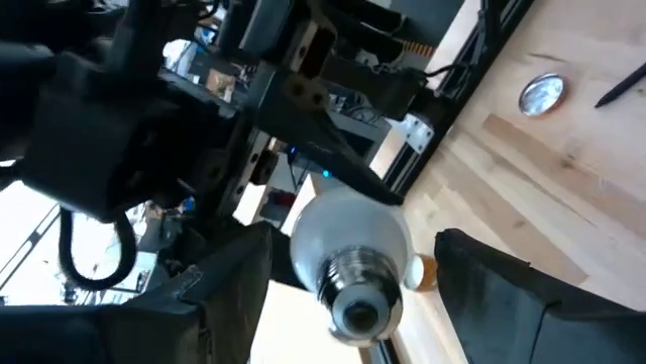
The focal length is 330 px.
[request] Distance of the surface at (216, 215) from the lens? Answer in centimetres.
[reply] 17.9 centimetres
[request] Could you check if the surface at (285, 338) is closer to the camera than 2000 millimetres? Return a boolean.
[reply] true
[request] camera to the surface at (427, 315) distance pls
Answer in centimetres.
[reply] 52.2 centimetres
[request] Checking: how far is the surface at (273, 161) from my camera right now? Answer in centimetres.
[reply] 20.3 centimetres
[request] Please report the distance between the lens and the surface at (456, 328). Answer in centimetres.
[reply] 9.0 centimetres
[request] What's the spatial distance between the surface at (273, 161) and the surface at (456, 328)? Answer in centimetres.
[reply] 14.3 centimetres
